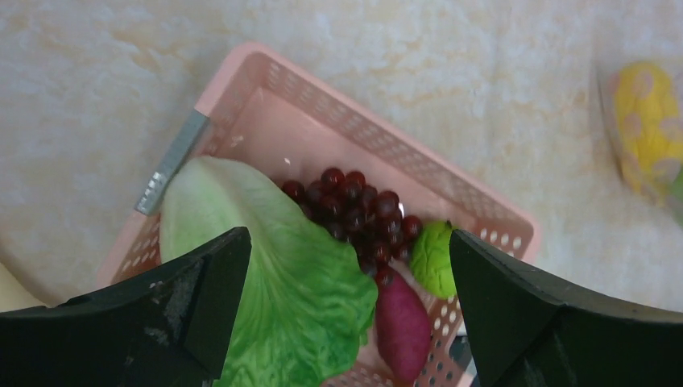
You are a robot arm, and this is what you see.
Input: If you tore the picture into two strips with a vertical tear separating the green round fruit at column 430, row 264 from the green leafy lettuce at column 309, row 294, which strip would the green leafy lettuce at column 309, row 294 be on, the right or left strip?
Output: left
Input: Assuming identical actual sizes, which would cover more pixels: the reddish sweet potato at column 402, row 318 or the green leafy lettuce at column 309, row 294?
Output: the green leafy lettuce
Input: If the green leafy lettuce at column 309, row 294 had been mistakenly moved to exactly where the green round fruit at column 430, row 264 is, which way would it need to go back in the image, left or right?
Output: left
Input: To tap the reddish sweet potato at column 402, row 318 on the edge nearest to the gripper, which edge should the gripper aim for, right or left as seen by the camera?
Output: left
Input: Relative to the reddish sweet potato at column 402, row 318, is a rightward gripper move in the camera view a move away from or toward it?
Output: toward
